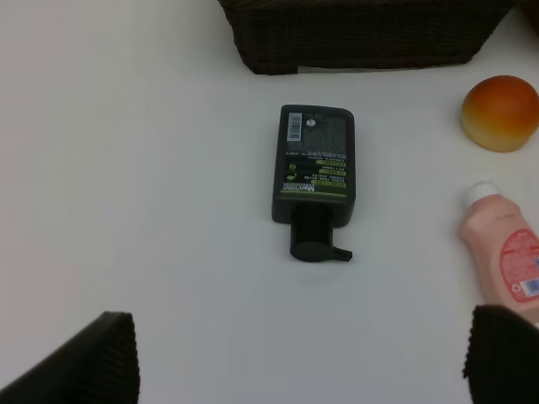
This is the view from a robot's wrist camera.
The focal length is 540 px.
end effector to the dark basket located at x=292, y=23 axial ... 389 mm
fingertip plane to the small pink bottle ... 221 mm
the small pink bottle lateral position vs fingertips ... right: 159 mm
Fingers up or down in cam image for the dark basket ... up
